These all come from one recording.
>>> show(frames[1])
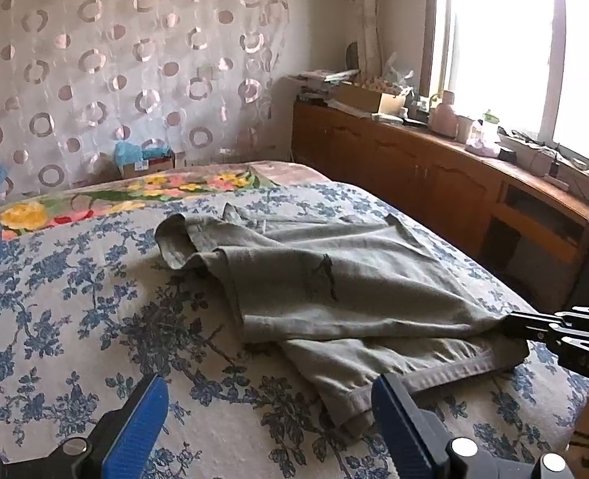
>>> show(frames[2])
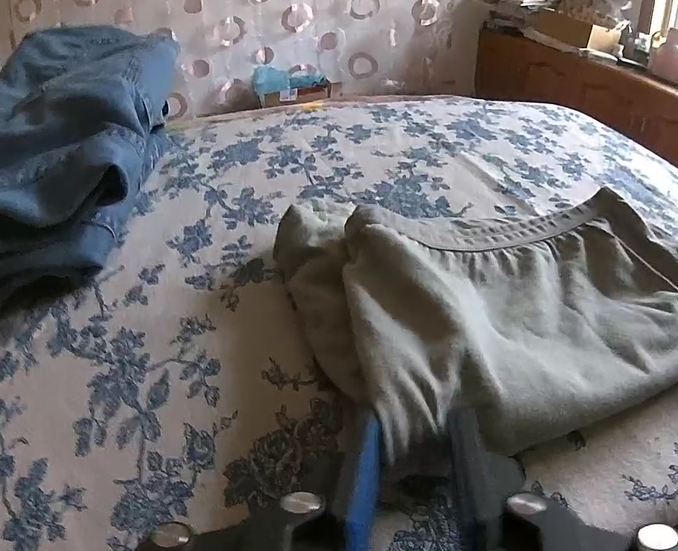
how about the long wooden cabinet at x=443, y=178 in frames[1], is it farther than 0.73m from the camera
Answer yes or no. Yes.
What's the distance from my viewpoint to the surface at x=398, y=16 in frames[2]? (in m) 1.77m.
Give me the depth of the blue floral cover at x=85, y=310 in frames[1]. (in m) 0.23m.
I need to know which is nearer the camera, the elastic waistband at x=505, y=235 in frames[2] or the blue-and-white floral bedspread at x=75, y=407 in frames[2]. The blue-and-white floral bedspread.
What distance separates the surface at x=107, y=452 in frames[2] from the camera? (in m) 0.14m.
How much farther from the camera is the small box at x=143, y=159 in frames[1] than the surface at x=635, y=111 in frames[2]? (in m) 0.46m.
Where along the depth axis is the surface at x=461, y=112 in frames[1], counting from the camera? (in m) 1.47m.
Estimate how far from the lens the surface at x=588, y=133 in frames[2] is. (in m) 0.42m.
